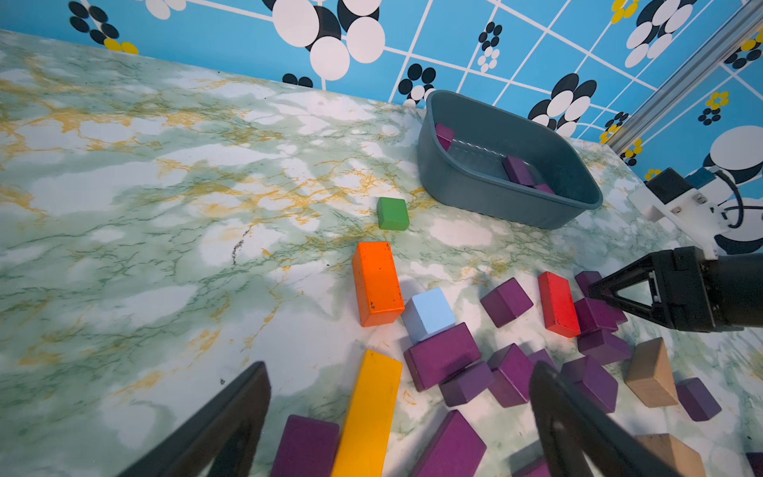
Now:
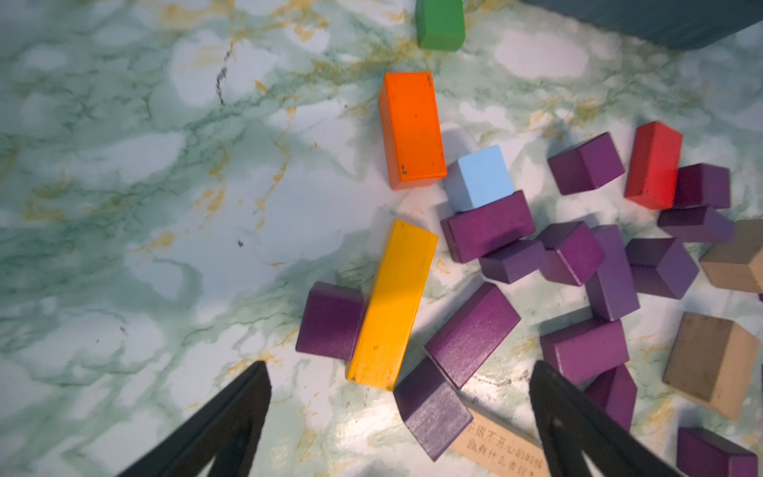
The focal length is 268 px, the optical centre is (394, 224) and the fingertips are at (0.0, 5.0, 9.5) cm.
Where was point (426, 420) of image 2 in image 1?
out of view
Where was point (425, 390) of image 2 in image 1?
out of view
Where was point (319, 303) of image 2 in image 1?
[296, 430]
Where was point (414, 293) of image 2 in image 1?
[384, 424]
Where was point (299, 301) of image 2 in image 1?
[270, 444]
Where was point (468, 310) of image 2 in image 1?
[436, 442]
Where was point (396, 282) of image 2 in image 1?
[366, 412]
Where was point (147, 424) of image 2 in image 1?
out of view
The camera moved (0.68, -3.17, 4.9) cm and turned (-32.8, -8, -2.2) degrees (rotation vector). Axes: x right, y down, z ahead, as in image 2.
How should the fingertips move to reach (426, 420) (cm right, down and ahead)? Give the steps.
Same point in image 1: out of view, so can't triangulate
Depth ≈ 14.5 cm
Right of the camera ≈ 1.7 cm
Down from the camera ≈ 10.0 cm
Offset = (right, down, depth) − fingertips = (1.7, 10.0, 14.5) − (0.0, 5.0, 9.5) = (1.7, 5.0, 5.0) cm
Between the fingers? no
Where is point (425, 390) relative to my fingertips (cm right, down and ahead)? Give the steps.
Same point in image 1: out of view, so can't triangulate
Depth ≈ 15.0 cm
Right of the camera ≈ 1.7 cm
Down from the camera ≈ 8.8 cm
Offset = (right, down, depth) − fingertips = (1.7, 8.8, 15.0) − (0.0, 5.0, 9.5) = (1.7, 3.8, 5.5) cm
Between the fingers? no
